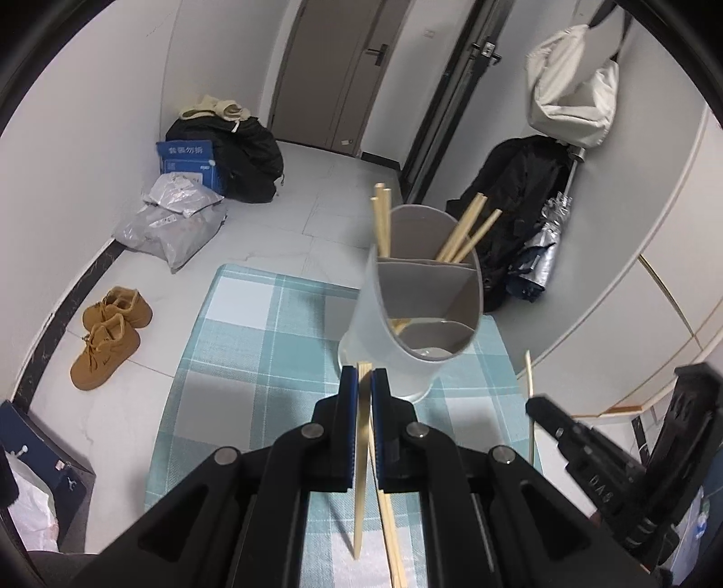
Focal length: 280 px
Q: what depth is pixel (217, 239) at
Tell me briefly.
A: 1003mm.
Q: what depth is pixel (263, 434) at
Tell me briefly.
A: 228mm.
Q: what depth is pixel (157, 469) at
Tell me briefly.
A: 164mm.
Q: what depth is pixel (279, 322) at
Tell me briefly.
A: 324mm.
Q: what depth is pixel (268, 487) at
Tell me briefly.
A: 50mm.
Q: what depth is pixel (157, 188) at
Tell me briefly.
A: 841mm.
